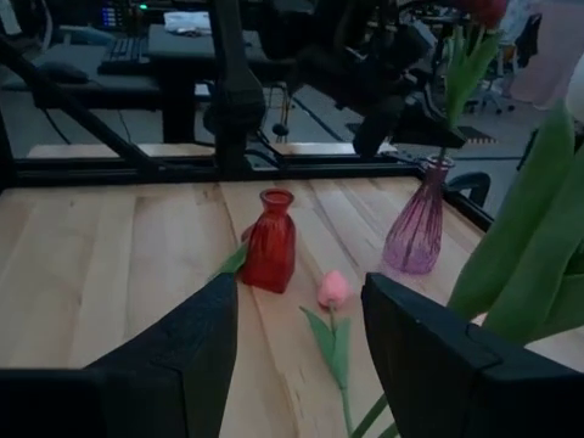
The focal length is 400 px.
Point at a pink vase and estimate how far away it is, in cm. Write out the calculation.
Pixel: (416, 229)
Edges: (405, 274), (433, 159)
Apparent size = √((433 − 405)² + (274 − 159)²) = 118 px
Real size ≈ 14.7 cm
Depth = focal length × real size / apparent size = 400 × 14.7 / 118 = 49.8 cm
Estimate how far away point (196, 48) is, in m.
0.98
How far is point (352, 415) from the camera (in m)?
0.33
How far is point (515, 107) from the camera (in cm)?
468.5
